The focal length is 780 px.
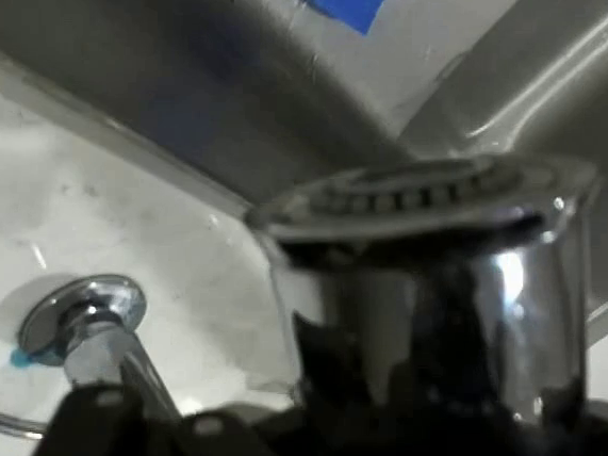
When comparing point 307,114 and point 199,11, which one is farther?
point 307,114

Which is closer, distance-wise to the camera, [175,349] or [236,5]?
[175,349]

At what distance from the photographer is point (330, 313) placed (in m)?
0.12

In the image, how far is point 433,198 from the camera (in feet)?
0.40

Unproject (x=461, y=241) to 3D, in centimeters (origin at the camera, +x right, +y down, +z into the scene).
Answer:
(2.2, 0.2, 11.4)

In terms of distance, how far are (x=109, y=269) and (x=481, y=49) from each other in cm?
54.7

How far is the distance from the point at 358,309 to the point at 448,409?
21mm

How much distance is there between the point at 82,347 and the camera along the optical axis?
279 millimetres

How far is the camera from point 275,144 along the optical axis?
20.83 inches

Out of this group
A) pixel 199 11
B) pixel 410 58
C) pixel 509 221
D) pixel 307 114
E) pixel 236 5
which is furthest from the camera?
pixel 410 58

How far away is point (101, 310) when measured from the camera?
0.953 ft

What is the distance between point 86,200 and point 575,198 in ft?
0.57

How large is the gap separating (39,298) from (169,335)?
0.08 meters

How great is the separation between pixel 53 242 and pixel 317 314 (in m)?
0.16

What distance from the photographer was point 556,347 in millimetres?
124

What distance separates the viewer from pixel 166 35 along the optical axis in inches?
17.46

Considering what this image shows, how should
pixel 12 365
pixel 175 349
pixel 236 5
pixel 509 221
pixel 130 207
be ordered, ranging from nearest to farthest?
1. pixel 509 221
2. pixel 130 207
3. pixel 12 365
4. pixel 175 349
5. pixel 236 5

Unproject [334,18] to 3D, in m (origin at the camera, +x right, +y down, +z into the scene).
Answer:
(0.022, -0.157, 0.610)

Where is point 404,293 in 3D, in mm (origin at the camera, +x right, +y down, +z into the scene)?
(15, 10, 117)

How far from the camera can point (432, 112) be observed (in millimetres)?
767

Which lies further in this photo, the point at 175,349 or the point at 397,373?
the point at 175,349

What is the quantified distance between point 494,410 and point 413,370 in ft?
0.05

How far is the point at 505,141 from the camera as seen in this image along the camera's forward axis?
0.82m
